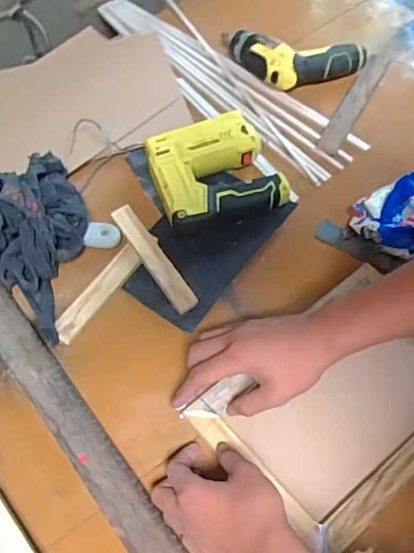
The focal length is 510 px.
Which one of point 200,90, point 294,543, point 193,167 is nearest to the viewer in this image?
point 294,543

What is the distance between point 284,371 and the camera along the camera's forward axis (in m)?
0.49

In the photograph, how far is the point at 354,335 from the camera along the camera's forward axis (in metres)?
0.47

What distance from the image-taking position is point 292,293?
634 millimetres

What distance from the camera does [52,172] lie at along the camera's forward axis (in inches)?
25.55

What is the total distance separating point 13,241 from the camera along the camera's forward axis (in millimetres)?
612

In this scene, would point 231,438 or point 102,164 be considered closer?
point 231,438

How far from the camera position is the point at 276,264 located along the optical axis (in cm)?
64.8

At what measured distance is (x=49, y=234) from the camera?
0.60 m

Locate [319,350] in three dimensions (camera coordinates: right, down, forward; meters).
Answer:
(0.104, 0.071, 0.480)

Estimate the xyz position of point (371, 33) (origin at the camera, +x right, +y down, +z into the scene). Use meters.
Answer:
(0.248, -0.365, 0.895)

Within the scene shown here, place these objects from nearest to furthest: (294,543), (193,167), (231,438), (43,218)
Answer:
1. (294,543)
2. (231,438)
3. (43,218)
4. (193,167)

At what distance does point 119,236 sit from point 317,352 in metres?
0.29

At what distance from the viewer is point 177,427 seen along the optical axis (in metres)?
0.54

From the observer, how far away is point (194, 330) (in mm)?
603

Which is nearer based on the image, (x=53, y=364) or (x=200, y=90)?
(x=53, y=364)

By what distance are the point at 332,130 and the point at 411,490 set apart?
0.48 m

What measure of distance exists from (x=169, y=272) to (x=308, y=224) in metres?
0.19

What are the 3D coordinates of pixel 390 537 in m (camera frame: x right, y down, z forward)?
(0.179, 0.255, 0.478)

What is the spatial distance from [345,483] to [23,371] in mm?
371

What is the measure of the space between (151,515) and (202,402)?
131mm

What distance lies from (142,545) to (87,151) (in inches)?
20.35

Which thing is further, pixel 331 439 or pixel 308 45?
pixel 308 45
